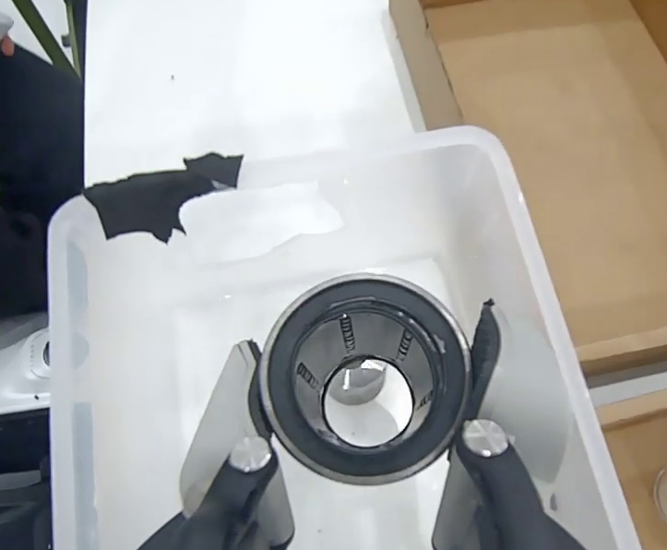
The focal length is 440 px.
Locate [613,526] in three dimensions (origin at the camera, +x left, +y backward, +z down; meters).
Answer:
(-0.093, -0.125, 0.083)

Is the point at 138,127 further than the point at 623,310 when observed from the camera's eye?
Yes

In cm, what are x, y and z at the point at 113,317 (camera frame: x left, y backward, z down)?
(10.9, -22.6, 2.2)

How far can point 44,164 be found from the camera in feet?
1.900

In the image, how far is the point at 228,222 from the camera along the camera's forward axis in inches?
8.76

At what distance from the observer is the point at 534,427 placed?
0.293ft

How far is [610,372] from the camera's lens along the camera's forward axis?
20.3cm

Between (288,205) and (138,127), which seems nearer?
(288,205)

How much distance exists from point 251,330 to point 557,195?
218 millimetres

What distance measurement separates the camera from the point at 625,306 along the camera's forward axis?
0.251m

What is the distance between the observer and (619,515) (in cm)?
12.6

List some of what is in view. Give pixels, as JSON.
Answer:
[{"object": "clear plastic bin", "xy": [546, 315]}]

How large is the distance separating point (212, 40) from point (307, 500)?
0.351 meters

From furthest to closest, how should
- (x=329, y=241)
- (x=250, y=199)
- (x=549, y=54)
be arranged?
(x=549, y=54) → (x=329, y=241) → (x=250, y=199)

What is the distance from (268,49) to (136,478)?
320 millimetres

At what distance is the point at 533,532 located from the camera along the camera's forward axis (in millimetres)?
64

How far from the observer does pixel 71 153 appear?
585 mm

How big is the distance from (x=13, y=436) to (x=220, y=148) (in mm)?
449
